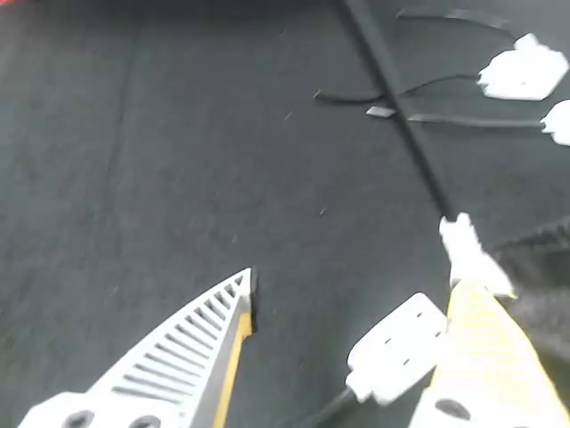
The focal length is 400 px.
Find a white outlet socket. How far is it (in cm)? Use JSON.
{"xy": [394, 346], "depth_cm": 20.7}
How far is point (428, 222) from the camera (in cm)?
24.8
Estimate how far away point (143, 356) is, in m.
0.086
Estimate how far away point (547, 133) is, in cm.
28.8
